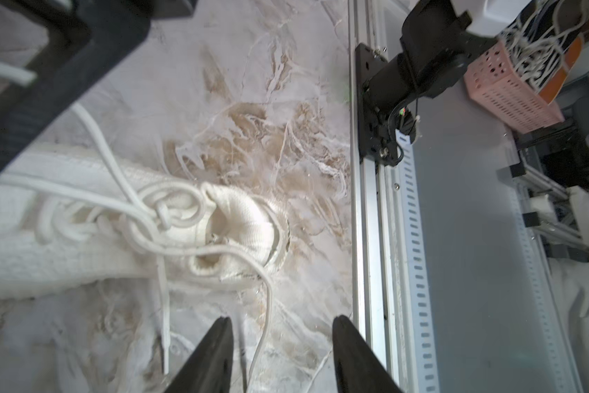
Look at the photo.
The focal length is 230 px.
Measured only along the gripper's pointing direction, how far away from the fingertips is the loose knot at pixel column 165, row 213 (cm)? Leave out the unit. 4.8
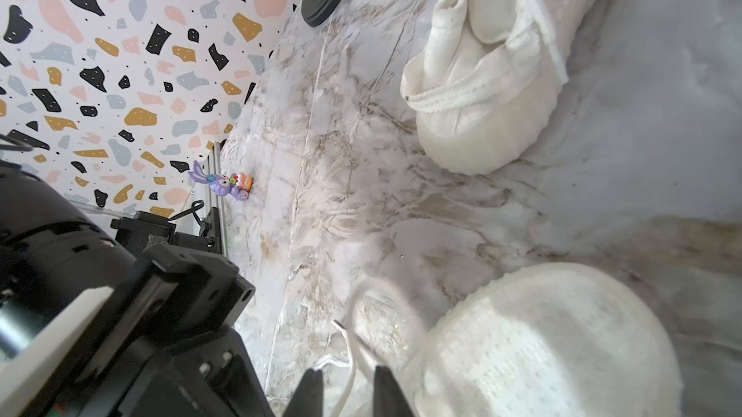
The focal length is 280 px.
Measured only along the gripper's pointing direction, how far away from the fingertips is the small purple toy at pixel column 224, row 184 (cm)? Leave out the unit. 35.5
